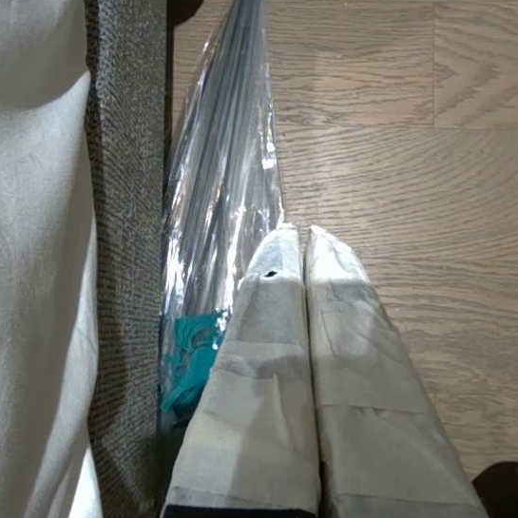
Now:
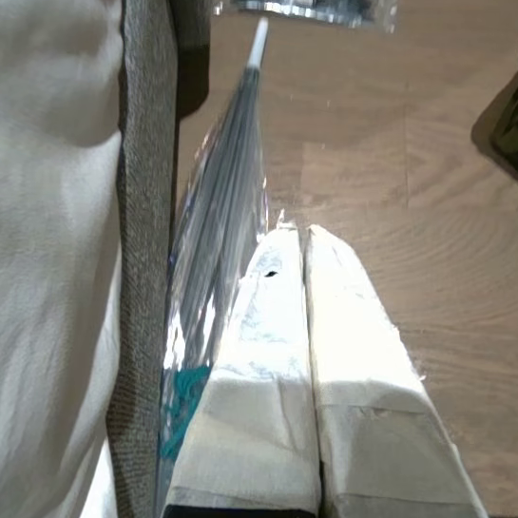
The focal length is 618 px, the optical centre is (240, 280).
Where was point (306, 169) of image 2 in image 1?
[319, 83]
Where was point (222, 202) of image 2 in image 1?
[224, 127]
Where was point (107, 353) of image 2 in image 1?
[82, 357]
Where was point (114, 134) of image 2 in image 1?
[80, 76]
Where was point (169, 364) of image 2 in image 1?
[169, 311]
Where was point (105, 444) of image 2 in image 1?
[87, 453]
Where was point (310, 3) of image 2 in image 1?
out of view
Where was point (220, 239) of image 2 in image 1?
[222, 170]
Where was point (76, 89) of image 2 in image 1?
[11, 36]
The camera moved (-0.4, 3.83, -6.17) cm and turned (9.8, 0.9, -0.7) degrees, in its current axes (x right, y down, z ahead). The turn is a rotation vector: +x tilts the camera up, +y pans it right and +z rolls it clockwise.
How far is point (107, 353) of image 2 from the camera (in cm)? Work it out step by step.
In image 1: (82, 357)
Lens distortion: small
Corrected for the turn = (82, 357) rotated by (-9.8, -0.9, 0.7) degrees = (64, 466)
Shift in y = 466 − 353 = 113 px
Pixels from centre = 466 − 280 = 186 px
Depth = (focal length × move down − pixels from centre × move ahead) ÷ shift = (618 × 3.83 − 186 × (-6.17)) ÷ 113 = (2366.94 − (-1147.62)) ÷ 113 = 3514.56 ÷ 113 = 31.1 cm
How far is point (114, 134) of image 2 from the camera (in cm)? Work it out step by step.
In image 1: (80, 76)
Lens distortion: small
Corrected for the turn = (80, 76) rotated by (-9.8, -0.9, 0.7) degrees = (78, 186)
Shift in y = 186 − 134 = 52 px
Pixels from centre = 186 − 280 = -94 px
Depth = (focal length × move down − pixels from centre × move ahead) ÷ shift = (618 × 3.83 − (-94) × (-6.17)) ÷ 52 = (2366.94 − 579.98) ÷ 52 = 1786.96 ÷ 52 = 34.4 cm
